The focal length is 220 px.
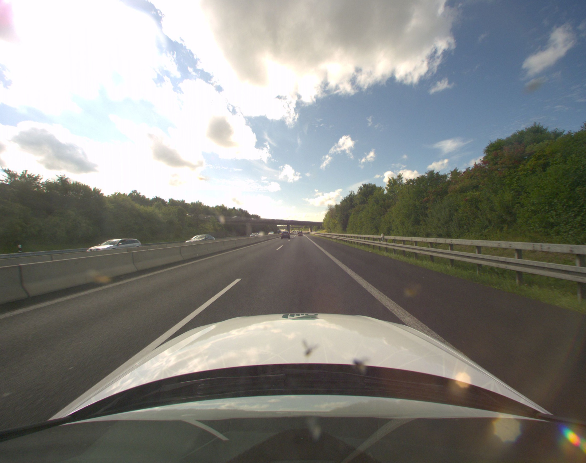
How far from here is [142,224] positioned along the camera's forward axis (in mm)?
40862

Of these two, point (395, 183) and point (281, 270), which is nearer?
point (281, 270)

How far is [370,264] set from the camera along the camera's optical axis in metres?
9.87

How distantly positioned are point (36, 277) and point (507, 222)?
17164 millimetres

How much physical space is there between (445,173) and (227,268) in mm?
16893

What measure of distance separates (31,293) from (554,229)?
16.0 meters

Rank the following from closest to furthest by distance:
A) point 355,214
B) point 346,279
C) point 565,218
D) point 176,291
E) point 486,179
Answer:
point 176,291
point 346,279
point 565,218
point 486,179
point 355,214

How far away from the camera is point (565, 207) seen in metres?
7.53

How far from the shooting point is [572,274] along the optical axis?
4.54 meters

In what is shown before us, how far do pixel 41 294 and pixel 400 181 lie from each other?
97.4 feet

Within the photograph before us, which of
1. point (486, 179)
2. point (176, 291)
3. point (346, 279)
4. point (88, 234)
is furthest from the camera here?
point (88, 234)

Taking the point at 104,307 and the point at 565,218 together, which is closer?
the point at 104,307

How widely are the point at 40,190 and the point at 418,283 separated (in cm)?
4294

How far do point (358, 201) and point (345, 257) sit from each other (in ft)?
98.9

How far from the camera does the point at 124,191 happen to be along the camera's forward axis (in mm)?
43371

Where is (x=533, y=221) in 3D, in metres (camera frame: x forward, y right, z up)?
(8.36, 9.01, 0.32)

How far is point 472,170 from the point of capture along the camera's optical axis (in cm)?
1167

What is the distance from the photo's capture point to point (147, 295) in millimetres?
5537

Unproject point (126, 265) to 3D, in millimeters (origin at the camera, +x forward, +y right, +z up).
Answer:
(8542, -6637, -1359)

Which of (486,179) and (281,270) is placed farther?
(486,179)

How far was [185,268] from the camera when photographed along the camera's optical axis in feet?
31.7

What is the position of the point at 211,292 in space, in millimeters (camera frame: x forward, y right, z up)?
(5749, -2240, -1602)

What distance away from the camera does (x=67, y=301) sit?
510 centimetres
